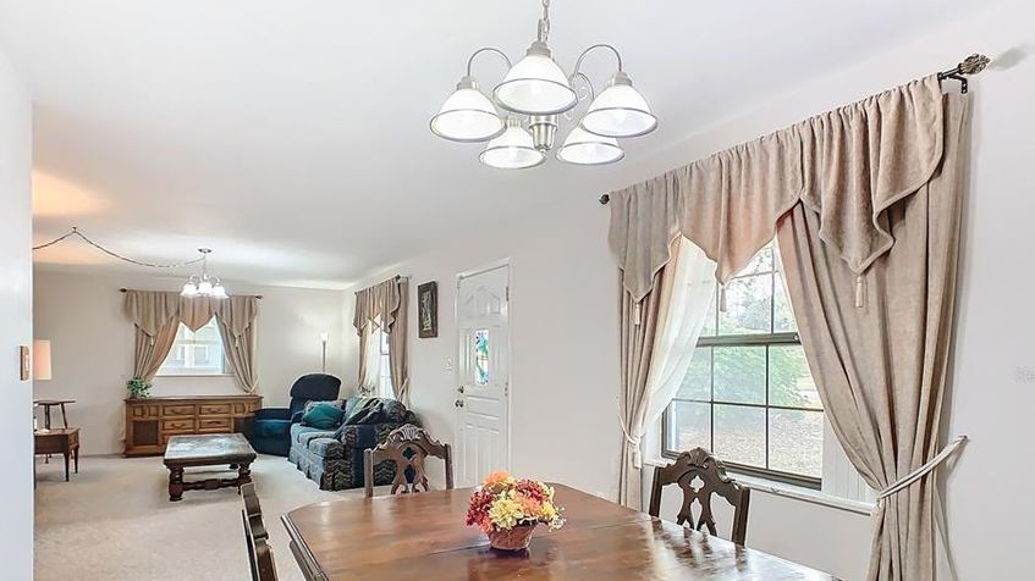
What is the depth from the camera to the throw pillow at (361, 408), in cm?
661.3
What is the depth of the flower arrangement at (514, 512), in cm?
169.2
